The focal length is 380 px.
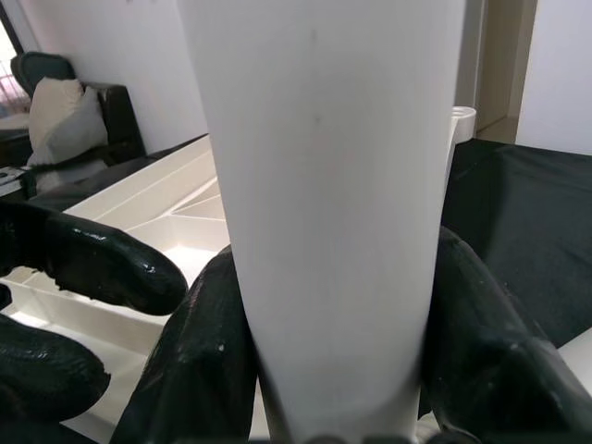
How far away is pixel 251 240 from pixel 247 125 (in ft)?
0.06

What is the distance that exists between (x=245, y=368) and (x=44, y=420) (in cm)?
6.9

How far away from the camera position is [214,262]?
74mm

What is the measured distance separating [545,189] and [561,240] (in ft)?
0.32

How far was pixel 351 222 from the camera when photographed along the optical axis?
5.3 cm

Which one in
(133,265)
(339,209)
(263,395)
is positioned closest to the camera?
(339,209)

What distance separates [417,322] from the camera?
61 mm

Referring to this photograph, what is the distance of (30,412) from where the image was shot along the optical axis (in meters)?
0.09

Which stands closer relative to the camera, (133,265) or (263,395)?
(263,395)

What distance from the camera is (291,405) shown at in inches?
2.65

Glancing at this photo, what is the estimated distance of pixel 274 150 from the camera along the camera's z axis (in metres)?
0.05

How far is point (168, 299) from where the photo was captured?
134 millimetres

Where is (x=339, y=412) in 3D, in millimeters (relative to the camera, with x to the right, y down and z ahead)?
(7, 34, 65)

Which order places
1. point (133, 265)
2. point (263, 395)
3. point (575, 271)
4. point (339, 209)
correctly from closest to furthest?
point (339, 209) → point (263, 395) → point (133, 265) → point (575, 271)

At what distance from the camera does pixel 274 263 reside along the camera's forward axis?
0.06 m

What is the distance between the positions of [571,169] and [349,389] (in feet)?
1.56

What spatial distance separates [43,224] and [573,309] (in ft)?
1.09

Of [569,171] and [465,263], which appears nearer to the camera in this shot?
[465,263]

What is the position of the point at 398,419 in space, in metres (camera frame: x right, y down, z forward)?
(0.019, 0.038, 0.069)

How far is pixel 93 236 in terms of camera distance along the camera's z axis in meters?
0.14

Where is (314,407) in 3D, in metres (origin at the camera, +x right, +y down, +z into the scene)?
(0.003, 0.033, 0.065)

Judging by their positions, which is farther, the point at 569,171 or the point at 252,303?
the point at 569,171
